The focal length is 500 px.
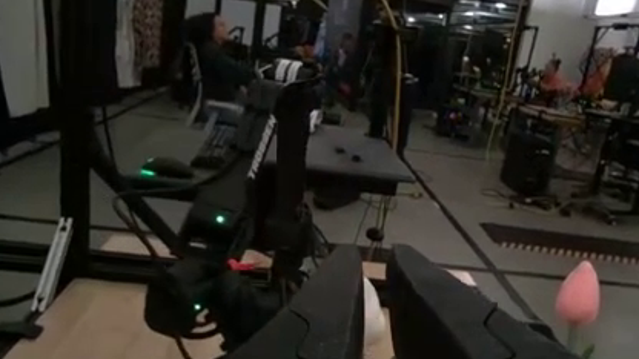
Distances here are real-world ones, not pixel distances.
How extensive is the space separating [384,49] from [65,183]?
0.969m

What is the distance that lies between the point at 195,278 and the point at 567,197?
471.6cm

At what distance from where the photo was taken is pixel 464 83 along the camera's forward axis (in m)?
5.918

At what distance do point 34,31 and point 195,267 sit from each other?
12.376 feet

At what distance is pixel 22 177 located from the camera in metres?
3.490

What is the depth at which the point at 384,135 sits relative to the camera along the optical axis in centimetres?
162.3

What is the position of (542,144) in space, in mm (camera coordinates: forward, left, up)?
(4611, -2097, 323)

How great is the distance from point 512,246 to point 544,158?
61.18 inches

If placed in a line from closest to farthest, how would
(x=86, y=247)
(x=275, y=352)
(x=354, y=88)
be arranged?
(x=275, y=352) → (x=86, y=247) → (x=354, y=88)

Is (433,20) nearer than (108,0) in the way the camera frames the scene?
No

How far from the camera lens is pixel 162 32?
6212 mm

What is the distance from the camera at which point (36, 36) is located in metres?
3.616

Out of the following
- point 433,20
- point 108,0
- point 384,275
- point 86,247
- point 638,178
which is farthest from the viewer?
point 433,20

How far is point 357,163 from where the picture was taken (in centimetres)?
129.4

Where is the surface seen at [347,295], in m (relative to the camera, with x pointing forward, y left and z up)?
(0.080, -0.005, -0.019)

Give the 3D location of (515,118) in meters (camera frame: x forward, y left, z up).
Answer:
(5.074, -2.018, 0.623)

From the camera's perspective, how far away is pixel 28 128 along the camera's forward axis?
3.769 meters

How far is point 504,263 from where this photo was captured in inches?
124.34

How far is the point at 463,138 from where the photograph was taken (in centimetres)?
605.3

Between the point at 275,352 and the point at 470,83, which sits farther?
the point at 470,83

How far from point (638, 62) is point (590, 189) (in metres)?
1.215

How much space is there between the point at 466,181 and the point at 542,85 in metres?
1.503
